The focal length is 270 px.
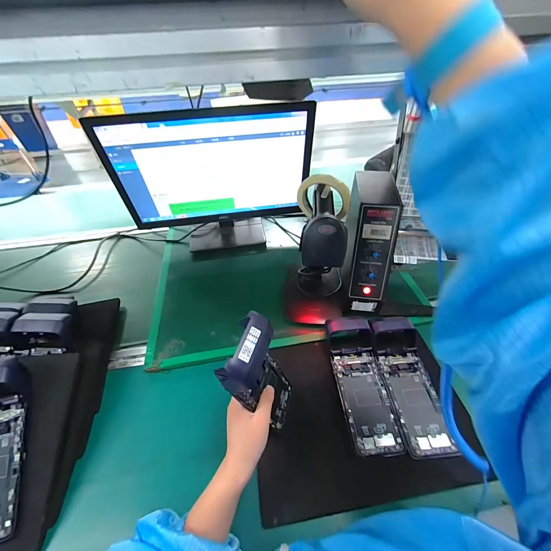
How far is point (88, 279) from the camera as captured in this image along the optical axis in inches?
27.32

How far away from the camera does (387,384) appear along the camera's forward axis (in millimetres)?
460

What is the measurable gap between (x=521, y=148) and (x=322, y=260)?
10.95 inches

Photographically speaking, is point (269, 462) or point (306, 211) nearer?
point (269, 462)

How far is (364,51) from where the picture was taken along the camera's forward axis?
25.5 centimetres

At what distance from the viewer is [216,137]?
0.553 metres

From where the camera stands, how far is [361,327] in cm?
49.7

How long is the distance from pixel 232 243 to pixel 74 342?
0.450 m

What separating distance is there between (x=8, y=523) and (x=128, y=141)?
60.4 centimetres

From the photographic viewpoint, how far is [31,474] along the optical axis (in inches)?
14.08

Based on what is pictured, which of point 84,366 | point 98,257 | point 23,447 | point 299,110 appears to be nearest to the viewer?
point 23,447

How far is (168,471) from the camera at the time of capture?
1.075 metres

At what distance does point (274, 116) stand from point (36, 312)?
58.1 centimetres

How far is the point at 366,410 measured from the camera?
43.2 cm

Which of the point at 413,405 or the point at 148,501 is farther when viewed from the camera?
the point at 148,501

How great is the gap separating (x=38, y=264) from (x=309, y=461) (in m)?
0.866

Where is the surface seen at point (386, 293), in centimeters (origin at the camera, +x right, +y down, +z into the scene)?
(22.4, 3.7, 53.6)

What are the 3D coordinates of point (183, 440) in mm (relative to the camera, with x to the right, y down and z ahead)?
(-389, 700, 1124)

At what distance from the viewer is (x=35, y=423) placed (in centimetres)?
37.9

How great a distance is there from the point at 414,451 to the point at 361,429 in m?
0.077

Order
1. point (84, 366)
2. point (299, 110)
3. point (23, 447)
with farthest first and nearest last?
point (299, 110) > point (84, 366) > point (23, 447)

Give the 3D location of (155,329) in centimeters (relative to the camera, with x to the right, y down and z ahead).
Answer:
(-24.9, 11.2, 55.1)
